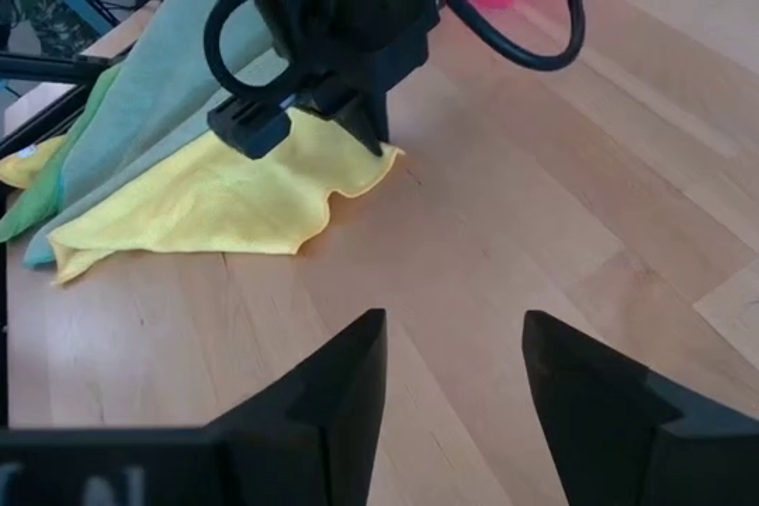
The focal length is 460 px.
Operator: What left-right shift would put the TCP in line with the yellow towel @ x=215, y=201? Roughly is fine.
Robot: left 19 cm
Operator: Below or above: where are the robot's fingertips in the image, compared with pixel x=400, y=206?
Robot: below
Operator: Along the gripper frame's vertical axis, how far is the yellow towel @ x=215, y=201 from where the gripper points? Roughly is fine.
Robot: down 4 cm
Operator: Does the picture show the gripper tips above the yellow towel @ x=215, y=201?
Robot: no
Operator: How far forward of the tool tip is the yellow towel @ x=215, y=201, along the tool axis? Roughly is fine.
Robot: 29 cm
